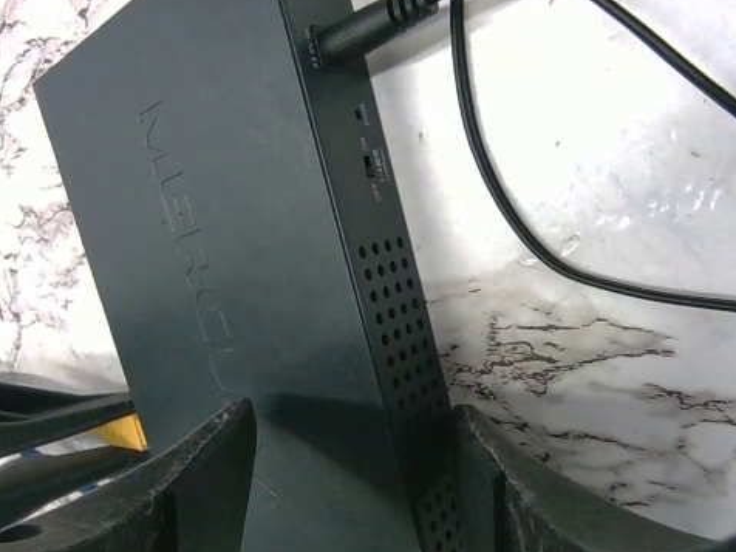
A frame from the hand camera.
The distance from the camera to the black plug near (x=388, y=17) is 0.11 m.
